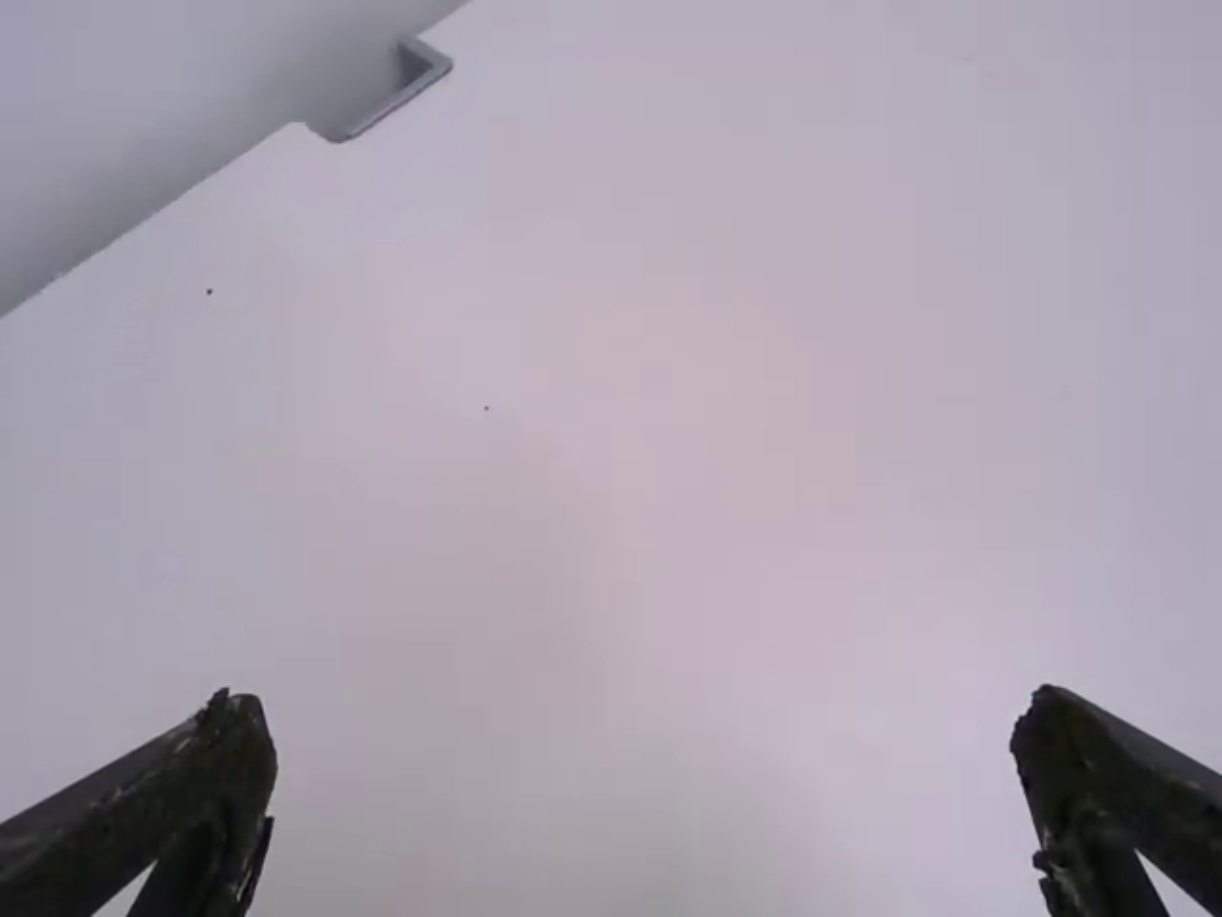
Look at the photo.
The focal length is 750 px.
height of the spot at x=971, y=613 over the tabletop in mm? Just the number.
0
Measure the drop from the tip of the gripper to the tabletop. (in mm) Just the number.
105
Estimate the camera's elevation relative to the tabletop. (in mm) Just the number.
205
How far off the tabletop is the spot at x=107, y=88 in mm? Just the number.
32
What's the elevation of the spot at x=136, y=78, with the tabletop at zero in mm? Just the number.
29
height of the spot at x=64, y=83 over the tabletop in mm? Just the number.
40
